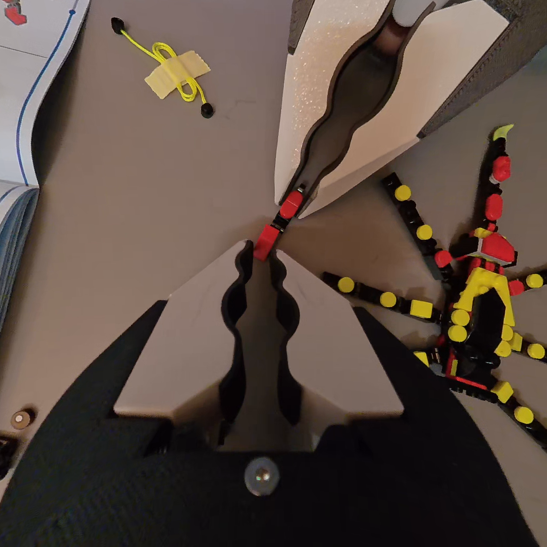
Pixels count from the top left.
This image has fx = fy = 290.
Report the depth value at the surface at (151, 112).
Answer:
about 15.9 cm
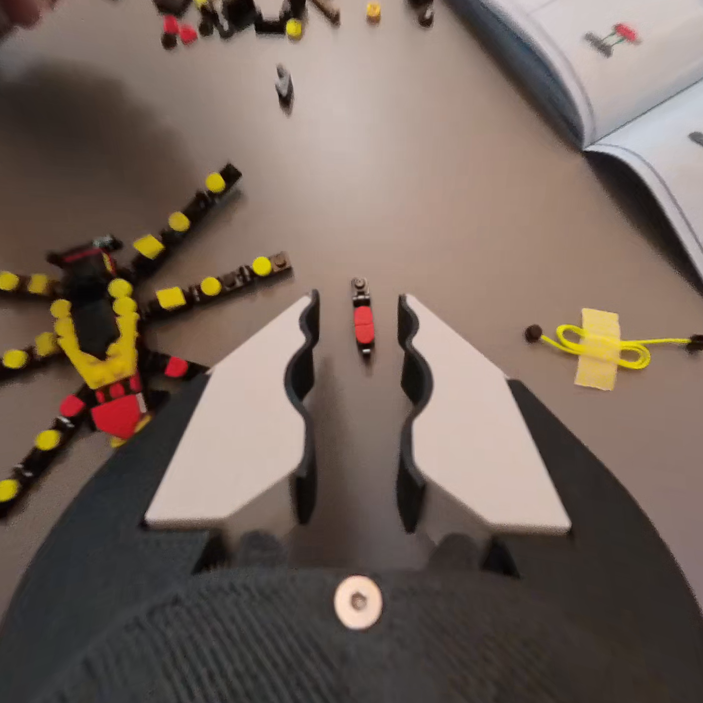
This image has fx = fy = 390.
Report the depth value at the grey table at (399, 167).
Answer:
about 18.5 cm
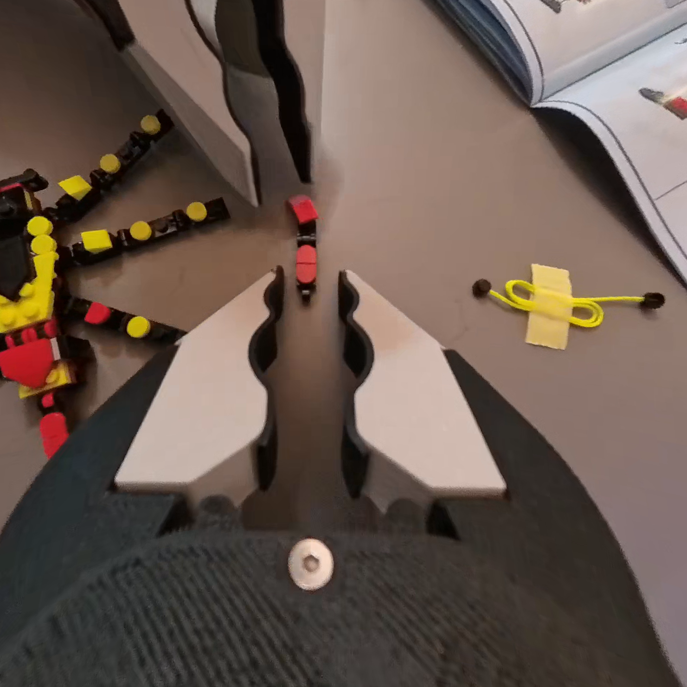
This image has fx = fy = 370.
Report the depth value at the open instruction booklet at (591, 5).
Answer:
about 16.5 cm
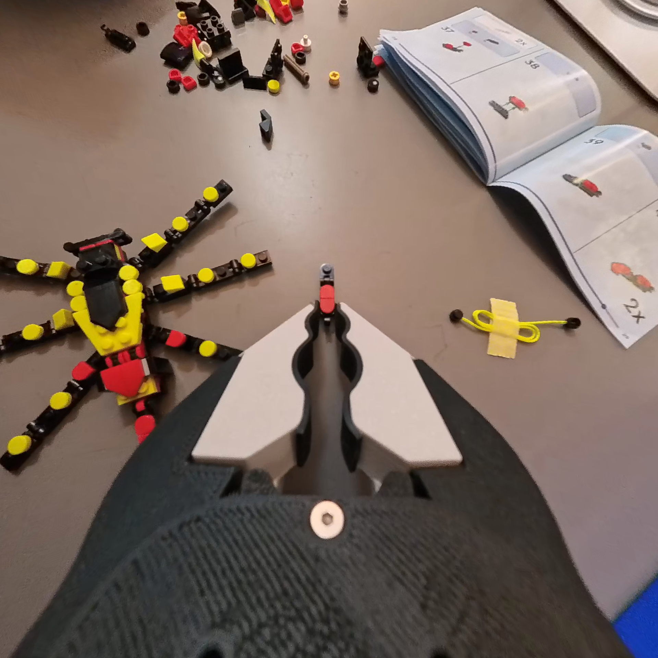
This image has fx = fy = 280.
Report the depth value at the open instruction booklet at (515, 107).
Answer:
about 17.6 cm
